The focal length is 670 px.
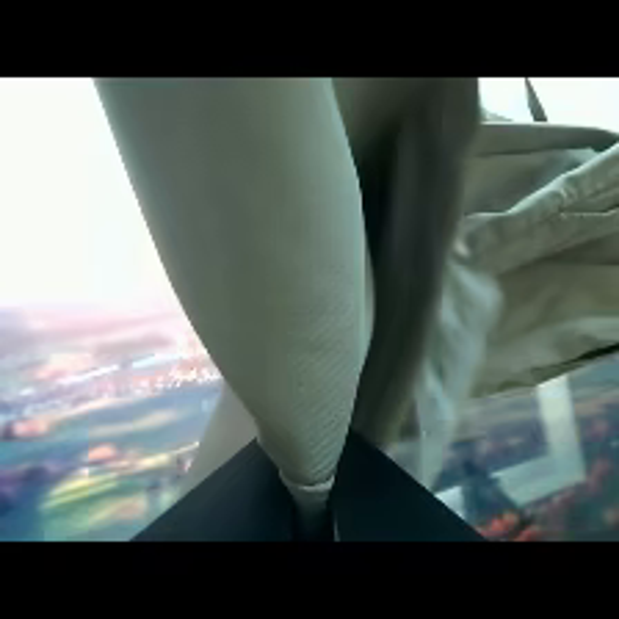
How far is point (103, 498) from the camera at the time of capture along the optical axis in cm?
37.7

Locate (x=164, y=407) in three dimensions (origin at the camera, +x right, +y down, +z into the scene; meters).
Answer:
(-0.073, 0.051, 0.390)

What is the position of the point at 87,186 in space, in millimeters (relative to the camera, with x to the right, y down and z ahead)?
(-115, -77, 378)

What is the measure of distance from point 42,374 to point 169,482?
9.6 cm

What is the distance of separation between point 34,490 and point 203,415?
0.101 m

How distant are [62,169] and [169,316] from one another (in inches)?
4.02

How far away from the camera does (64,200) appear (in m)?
0.372

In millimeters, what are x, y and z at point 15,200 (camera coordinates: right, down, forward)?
(-149, -66, 362)

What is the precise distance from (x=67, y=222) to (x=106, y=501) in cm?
16.0

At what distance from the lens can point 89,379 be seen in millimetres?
371

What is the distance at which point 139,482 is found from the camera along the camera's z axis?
0.384 metres

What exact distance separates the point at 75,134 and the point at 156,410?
165 mm

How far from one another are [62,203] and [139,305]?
0.234 feet

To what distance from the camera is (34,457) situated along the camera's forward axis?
36.3 centimetres

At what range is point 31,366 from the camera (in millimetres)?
361

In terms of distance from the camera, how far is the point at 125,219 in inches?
15.21

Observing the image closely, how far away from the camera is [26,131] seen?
0.364 metres

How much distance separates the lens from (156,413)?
1.271ft
